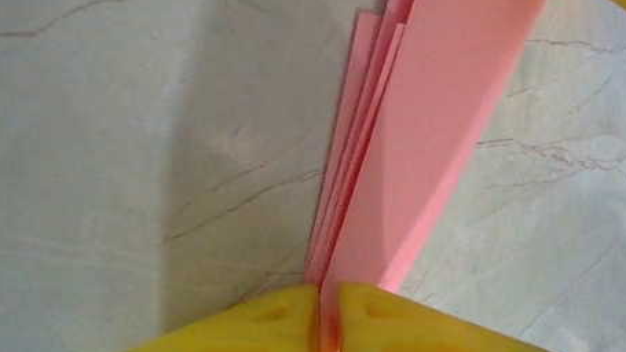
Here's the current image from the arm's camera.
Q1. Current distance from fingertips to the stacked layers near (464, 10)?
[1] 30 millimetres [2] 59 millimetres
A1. [2]

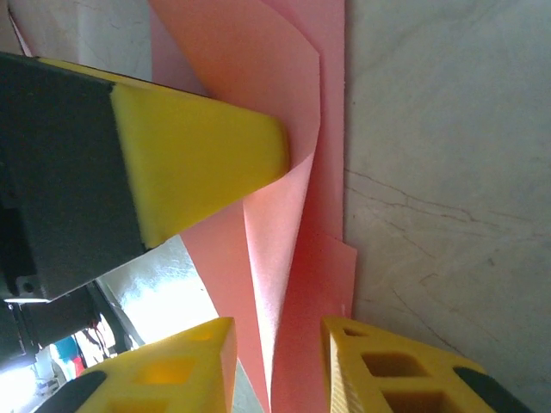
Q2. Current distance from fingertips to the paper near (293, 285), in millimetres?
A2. 18 millimetres

